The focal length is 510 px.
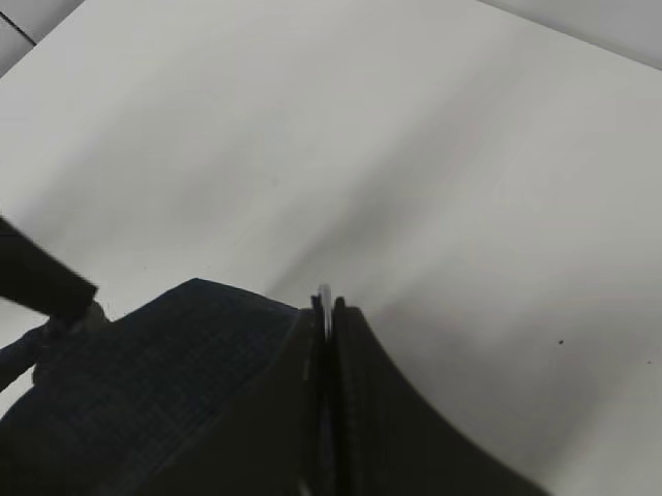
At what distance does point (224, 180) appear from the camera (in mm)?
423

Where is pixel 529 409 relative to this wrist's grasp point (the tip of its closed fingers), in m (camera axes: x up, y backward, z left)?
(-0.070, -0.150, -0.105)

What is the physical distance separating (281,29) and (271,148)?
0.14 metres

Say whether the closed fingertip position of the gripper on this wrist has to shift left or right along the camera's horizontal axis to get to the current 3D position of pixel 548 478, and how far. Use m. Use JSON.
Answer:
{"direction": "right", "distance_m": 0.108}

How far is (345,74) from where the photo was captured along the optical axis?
42.7cm

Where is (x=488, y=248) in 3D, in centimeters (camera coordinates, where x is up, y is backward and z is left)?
(-1.2, -31.7, -9.7)

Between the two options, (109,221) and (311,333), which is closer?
(311,333)

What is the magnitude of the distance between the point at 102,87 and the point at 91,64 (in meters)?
0.05

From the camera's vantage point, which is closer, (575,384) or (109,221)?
(575,384)

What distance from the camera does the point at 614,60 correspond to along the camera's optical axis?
0.34m

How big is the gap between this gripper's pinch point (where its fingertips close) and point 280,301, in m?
0.24

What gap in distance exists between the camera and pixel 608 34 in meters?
0.35

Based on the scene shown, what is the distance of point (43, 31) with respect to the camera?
67.8 centimetres

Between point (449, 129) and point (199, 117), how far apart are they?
234 mm

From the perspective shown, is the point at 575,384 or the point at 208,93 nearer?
the point at 575,384

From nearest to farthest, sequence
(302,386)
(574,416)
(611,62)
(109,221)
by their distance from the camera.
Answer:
(302,386)
(574,416)
(611,62)
(109,221)

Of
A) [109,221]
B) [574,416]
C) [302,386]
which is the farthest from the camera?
[109,221]

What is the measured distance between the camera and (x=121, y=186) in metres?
0.47

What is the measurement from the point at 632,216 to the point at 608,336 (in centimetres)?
7.3

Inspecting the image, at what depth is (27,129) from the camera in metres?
0.56

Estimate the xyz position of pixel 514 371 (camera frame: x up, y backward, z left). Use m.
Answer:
(-0.078, -0.281, -0.100)

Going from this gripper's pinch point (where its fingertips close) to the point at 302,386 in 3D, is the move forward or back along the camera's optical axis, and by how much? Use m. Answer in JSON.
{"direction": "back", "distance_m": 0.039}

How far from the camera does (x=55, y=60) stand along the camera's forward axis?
60.6 cm

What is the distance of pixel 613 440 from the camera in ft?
0.83

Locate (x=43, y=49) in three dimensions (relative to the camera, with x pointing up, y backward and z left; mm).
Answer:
(221, -628, 355)

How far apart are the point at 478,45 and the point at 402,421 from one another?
37.4cm

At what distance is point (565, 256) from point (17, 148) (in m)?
0.55
